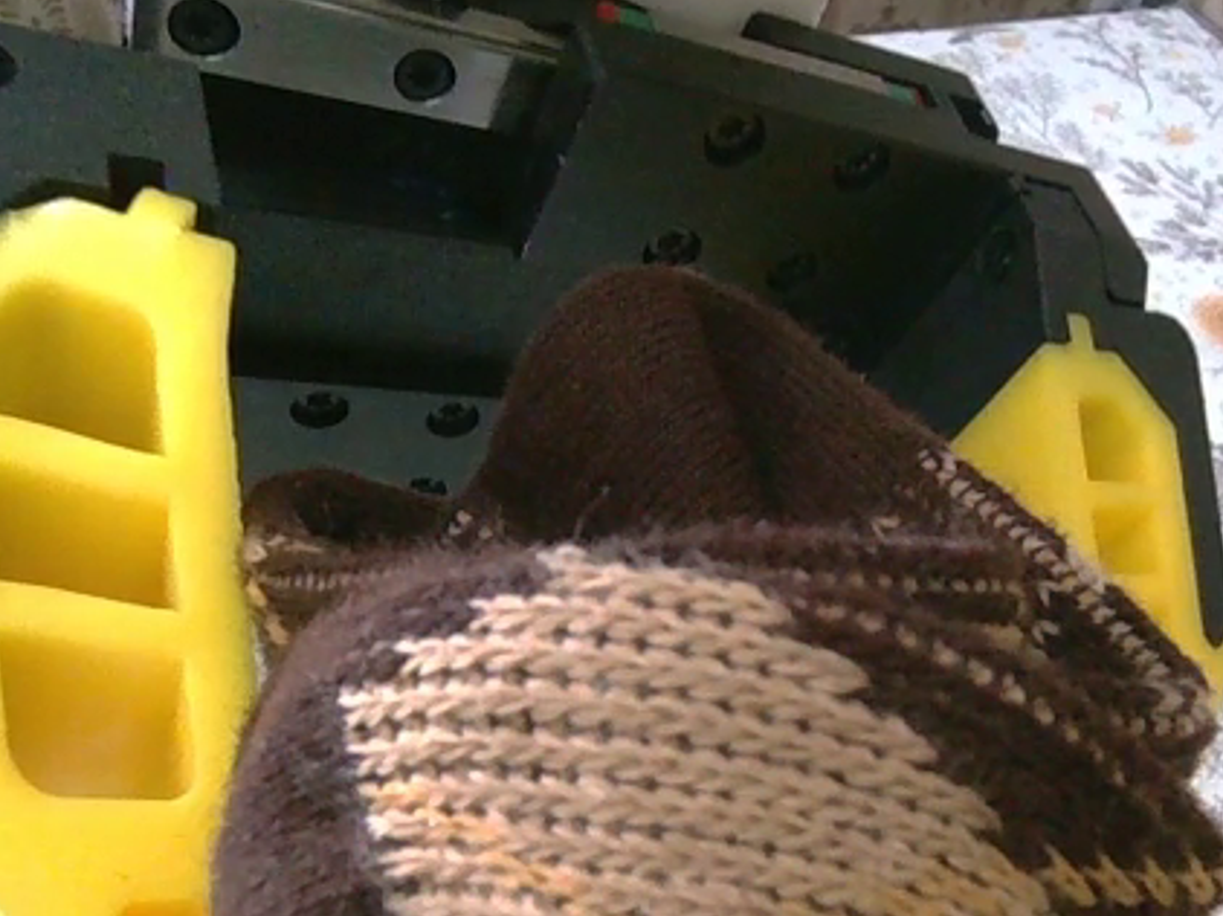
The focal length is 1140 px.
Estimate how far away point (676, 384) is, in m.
0.09
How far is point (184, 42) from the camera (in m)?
0.10
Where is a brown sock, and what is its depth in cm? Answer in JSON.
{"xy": [714, 824], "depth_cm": 4.6}
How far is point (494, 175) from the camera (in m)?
0.12
